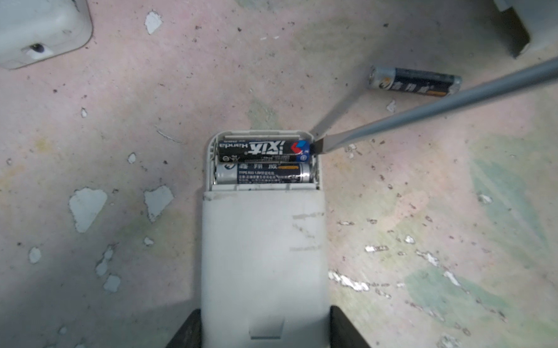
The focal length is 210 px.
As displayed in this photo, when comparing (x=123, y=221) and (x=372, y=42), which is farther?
(x=372, y=42)

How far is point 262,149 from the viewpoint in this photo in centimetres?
9.7

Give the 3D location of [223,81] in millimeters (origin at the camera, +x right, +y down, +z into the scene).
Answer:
(-31, -46, 116)

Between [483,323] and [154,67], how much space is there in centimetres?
20.3

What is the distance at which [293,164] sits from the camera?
97 millimetres

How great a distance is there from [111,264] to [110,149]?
0.054 metres

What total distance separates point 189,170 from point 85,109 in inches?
2.55

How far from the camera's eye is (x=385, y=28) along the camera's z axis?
12.9cm

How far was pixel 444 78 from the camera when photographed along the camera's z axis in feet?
0.372

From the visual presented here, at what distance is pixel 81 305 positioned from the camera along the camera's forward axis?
89 millimetres

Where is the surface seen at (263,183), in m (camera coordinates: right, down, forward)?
(-0.007, 0.005, 0.093)

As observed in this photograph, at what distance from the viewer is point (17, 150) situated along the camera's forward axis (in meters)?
0.102

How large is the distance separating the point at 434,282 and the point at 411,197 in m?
0.039

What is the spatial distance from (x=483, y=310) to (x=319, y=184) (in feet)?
0.314

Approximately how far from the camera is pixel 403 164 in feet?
0.370

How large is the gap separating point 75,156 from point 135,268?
0.063m

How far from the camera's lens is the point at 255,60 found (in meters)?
0.120

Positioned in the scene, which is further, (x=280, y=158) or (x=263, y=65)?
(x=263, y=65)

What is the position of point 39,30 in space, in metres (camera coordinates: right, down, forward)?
(-0.116, -0.066, 0.102)

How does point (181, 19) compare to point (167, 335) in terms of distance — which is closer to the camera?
point (167, 335)

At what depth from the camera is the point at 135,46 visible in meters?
0.117
